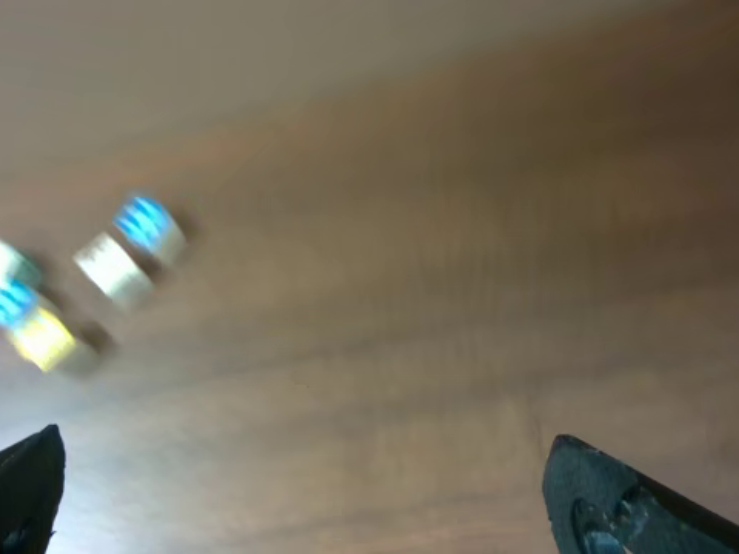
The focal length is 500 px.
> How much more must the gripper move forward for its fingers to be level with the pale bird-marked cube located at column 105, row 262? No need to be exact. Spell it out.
twenty-six centimetres
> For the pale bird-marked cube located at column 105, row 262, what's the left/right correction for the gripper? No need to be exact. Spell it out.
left by fifteen centimetres
